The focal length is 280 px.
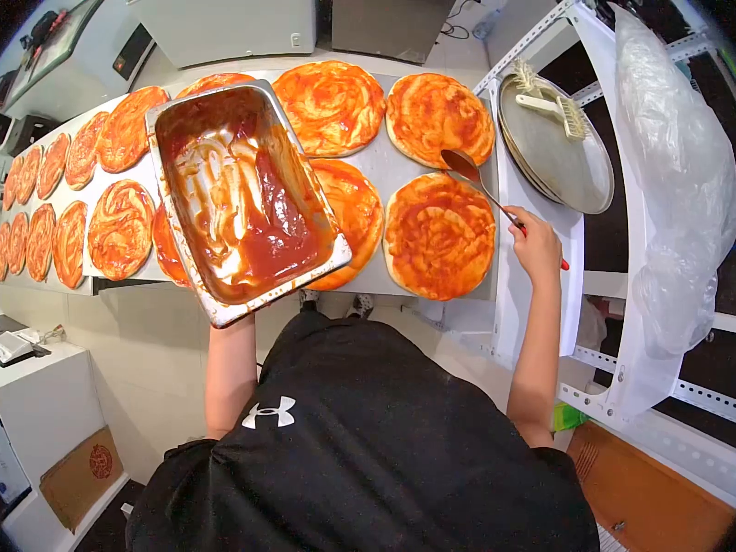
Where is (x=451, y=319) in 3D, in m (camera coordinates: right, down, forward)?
(0.275, 0.140, 0.892)

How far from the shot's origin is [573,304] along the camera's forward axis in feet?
1.824

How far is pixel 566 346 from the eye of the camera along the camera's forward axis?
55.8 cm

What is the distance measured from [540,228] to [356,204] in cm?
31.1

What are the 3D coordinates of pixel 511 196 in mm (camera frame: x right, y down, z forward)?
(299, -170, 519)

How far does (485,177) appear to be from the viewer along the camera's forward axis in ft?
1.907

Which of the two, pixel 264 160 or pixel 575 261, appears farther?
pixel 575 261

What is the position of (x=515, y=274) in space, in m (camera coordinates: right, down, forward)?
(0.296, -0.006, 0.513)

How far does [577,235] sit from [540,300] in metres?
0.377

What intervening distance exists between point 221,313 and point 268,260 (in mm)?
96

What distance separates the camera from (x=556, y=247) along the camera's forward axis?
1.127ft

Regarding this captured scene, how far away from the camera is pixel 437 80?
1.688ft

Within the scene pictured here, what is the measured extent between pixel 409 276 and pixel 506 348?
0.247 metres

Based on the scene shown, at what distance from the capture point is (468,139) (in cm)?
52.6

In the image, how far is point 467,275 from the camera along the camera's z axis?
527 mm

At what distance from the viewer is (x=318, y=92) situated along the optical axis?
0.487m

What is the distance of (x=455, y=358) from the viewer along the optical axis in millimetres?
1484

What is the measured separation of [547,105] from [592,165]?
0.182m

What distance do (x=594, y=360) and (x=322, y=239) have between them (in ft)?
2.127
